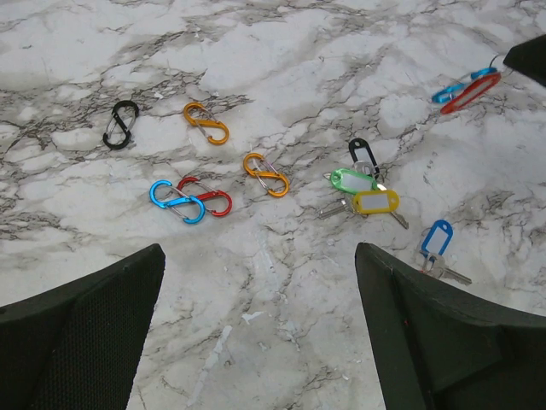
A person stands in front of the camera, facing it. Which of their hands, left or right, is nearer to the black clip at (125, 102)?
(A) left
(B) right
B
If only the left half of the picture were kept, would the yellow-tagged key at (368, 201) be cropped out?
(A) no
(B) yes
B
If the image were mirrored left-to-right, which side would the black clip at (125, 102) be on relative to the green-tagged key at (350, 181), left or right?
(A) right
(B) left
A
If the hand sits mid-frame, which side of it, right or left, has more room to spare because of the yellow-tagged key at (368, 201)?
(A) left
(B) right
A
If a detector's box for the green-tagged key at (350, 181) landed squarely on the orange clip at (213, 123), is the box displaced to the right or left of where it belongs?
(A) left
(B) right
A
